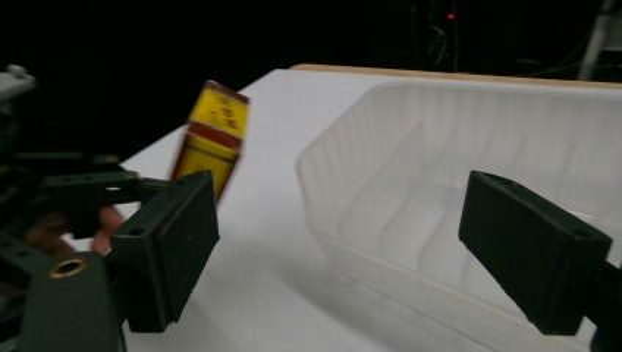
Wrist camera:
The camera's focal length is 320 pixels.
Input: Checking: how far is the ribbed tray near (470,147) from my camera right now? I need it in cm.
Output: 24.7 centimeters
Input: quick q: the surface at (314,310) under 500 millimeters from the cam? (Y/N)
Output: Y
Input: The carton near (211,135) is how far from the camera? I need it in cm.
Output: 12.7 centimeters
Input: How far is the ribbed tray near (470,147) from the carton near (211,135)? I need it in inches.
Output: 8.0 inches
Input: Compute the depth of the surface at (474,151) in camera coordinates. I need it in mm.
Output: 246 millimeters
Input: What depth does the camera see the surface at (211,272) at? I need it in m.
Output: 0.269 meters
